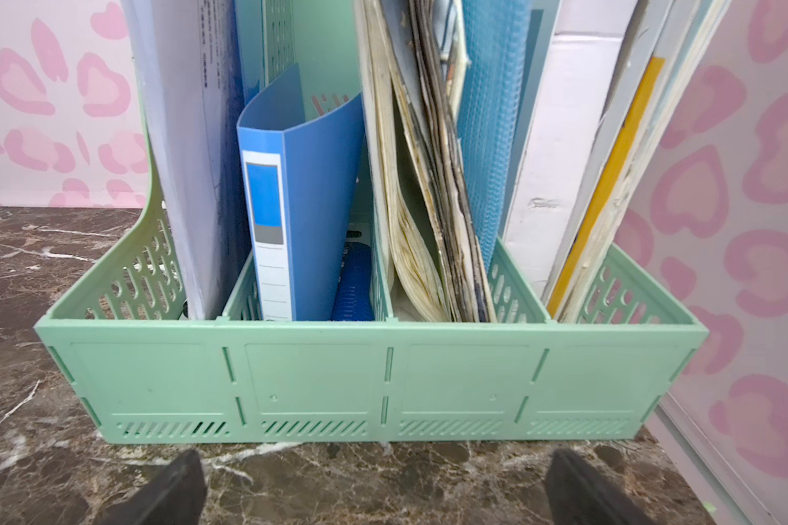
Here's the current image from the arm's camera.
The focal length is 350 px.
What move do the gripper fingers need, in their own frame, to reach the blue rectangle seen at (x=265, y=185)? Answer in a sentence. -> The TCP reaches the blue rectangle seen at (x=265, y=185) after a tool-frame translation of 5 centimetres left, 5 centimetres up and 9 centimetres forward.
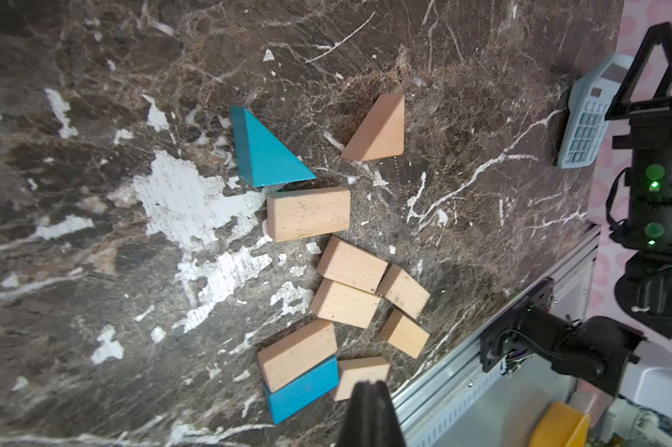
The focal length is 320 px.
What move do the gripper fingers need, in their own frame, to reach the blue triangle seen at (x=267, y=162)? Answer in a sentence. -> The TCP reaches the blue triangle seen at (x=267, y=162) after a tool-frame translation of 6 centimetres left, 3 centimetres up and 11 centimetres forward.
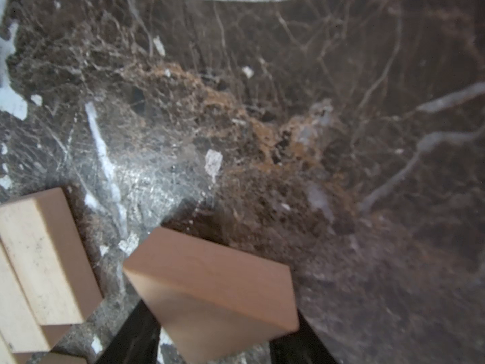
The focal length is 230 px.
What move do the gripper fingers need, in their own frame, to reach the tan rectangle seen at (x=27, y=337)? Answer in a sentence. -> The TCP reaches the tan rectangle seen at (x=27, y=337) after a tool-frame translation of 10 centimetres left, 4 centimetres down and 1 centimetre forward.
